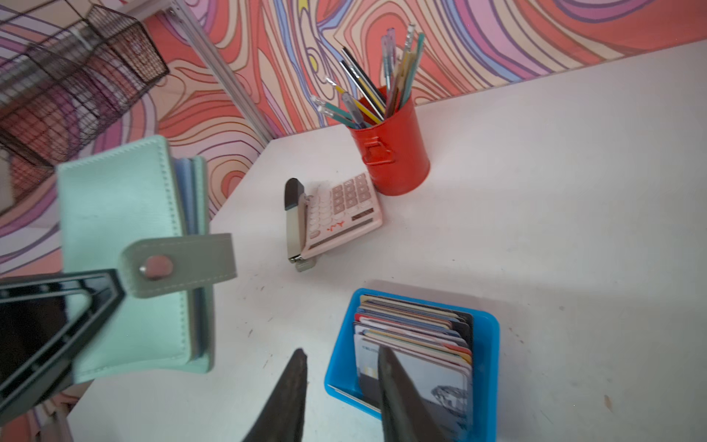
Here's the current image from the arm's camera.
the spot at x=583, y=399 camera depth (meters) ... 0.173
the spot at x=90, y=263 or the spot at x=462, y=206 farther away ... spot at x=462, y=206
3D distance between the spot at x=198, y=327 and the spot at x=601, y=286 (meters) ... 0.298
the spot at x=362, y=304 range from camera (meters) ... 0.249
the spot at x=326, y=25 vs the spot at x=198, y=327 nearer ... spot at x=198, y=327
